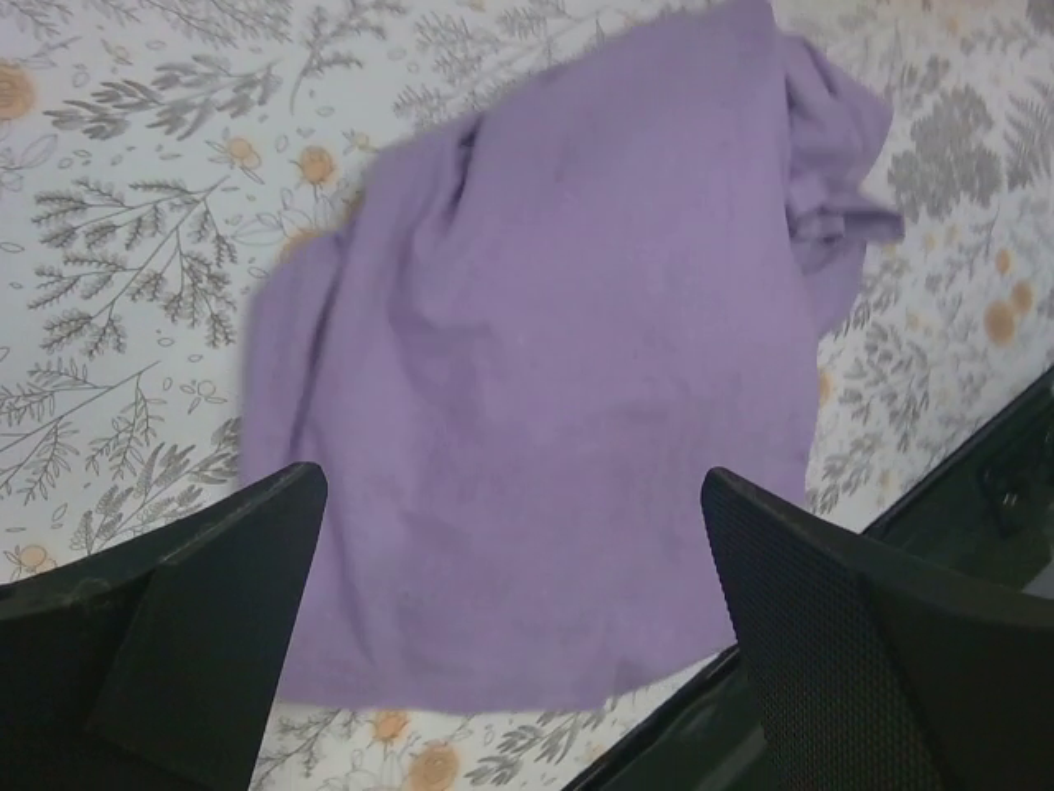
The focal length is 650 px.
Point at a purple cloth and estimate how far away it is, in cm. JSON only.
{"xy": [572, 304], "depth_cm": 34.8}
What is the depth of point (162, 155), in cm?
31.9
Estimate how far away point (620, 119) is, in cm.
36.6
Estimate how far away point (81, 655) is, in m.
0.07
